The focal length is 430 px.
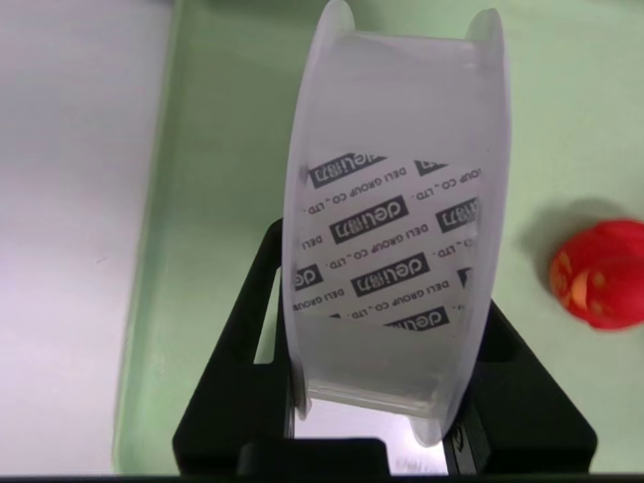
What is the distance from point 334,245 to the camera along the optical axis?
0.373 feet

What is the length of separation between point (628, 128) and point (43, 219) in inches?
10.08

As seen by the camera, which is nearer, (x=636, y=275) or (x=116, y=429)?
(x=636, y=275)

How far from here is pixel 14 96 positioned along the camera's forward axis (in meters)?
0.18

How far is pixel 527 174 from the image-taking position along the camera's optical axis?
18.5 centimetres

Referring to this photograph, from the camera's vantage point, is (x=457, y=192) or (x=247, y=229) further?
(x=247, y=229)

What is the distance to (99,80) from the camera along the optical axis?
18.1cm

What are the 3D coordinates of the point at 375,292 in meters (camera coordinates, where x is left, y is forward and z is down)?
(-0.014, 0.114, 0.014)

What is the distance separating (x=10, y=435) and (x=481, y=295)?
0.757 ft

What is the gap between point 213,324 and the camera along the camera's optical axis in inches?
7.69

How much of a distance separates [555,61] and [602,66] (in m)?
0.02

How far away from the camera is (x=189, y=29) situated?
17.2 cm

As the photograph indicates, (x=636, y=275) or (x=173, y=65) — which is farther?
(x=173, y=65)

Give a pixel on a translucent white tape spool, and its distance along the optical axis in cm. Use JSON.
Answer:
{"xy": [390, 234], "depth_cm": 11.1}

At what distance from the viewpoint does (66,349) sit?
200 mm

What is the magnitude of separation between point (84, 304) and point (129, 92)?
97mm

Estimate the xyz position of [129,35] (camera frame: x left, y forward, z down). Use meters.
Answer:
(0.080, 0.178, -0.086)

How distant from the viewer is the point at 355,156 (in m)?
0.11
